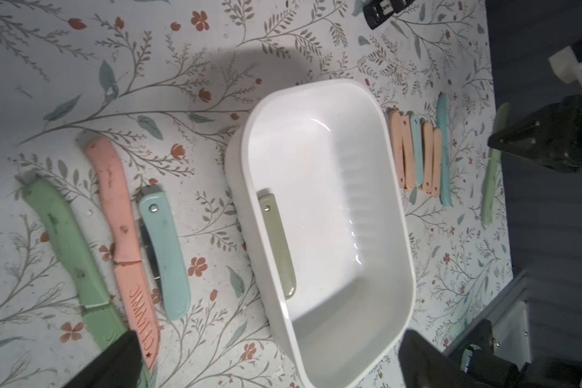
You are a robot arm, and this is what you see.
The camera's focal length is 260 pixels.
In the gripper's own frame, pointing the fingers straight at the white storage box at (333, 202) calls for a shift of 7.4cm to the right and 5.8cm down.
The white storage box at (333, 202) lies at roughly 30.4cm from the camera.
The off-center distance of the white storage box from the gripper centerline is 7.4cm to the right.
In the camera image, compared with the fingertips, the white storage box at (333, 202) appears higher.
